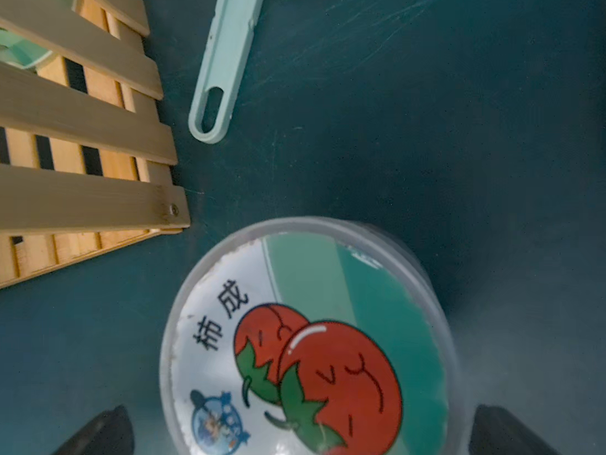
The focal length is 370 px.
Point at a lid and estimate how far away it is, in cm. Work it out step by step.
Location: (309, 376)
Endpoints: (164, 408), (455, 369)
Size in the image = √((455 - 164)² + (408 - 369)²) = 294 px
Real size ≈ 8.2 cm
Distance from the camera = focal length × real size / size in the image = 370 × 8.2 / 294 = 10.3 cm
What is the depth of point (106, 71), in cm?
17.5
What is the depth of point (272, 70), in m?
0.197
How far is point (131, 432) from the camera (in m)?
0.100
